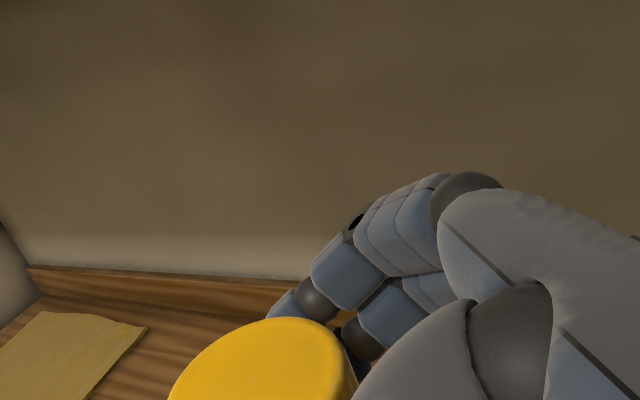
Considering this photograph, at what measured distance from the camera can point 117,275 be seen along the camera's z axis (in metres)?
0.693

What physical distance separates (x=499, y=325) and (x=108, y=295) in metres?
0.738

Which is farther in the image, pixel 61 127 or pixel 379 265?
pixel 61 127

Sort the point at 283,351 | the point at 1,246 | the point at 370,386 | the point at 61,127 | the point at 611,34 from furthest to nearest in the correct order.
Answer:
the point at 1,246, the point at 61,127, the point at 611,34, the point at 283,351, the point at 370,386

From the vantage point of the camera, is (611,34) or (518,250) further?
(611,34)

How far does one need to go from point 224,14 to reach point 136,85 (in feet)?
0.444

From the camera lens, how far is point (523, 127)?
0.370m

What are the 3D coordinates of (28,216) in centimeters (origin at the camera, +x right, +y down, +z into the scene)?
(-39.8, 2.3, 73.7)

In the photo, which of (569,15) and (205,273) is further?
(205,273)

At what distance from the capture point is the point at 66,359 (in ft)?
2.110

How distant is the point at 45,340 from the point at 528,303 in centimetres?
75.2

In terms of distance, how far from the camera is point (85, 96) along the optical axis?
55.1 cm

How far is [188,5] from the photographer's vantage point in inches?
17.13

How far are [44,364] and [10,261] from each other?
21.6 centimetres

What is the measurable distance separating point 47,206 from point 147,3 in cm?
36.8

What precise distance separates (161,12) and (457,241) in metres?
0.422

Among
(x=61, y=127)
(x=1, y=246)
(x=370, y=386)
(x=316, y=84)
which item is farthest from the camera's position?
(x=1, y=246)

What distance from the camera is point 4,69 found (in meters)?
0.585

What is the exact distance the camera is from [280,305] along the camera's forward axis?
16.0 centimetres

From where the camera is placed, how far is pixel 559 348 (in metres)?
0.062

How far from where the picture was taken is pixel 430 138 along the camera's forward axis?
405 millimetres

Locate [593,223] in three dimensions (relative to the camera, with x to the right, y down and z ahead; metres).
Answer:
(0.042, 0.004, 0.082)

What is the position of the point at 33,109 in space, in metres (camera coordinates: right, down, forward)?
(-0.319, -0.101, 0.601)
